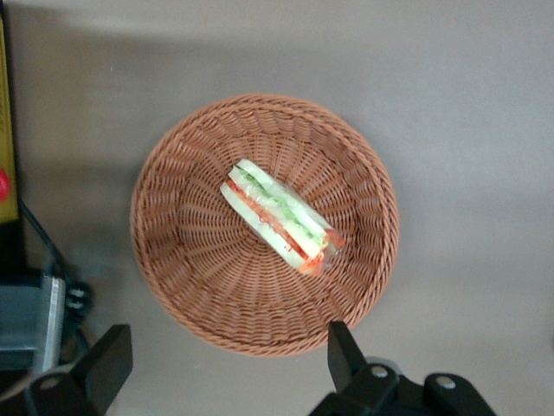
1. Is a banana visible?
No
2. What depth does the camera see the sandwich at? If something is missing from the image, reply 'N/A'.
It's 31.0 cm away.
